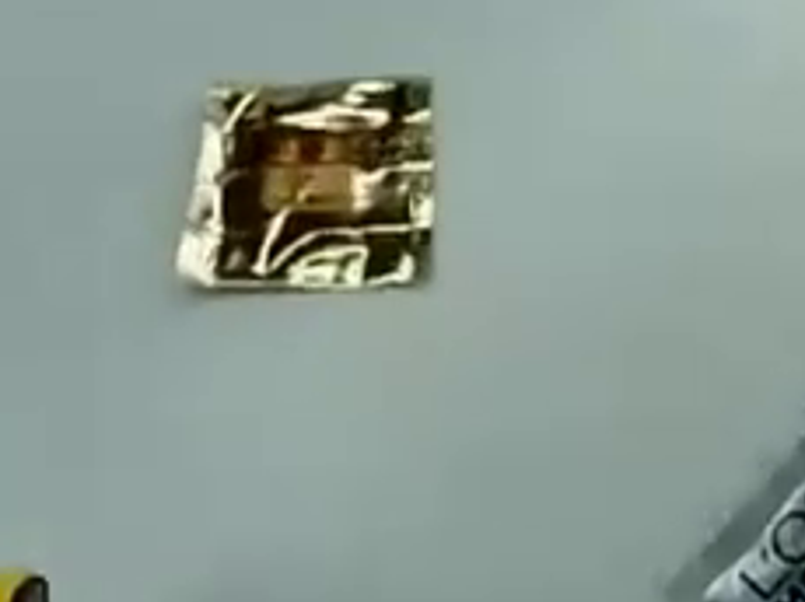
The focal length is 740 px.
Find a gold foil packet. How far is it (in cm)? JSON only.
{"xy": [309, 201], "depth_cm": 18.8}
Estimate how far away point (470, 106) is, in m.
0.20
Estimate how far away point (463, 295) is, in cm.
17.8
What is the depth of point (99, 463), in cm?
15.7
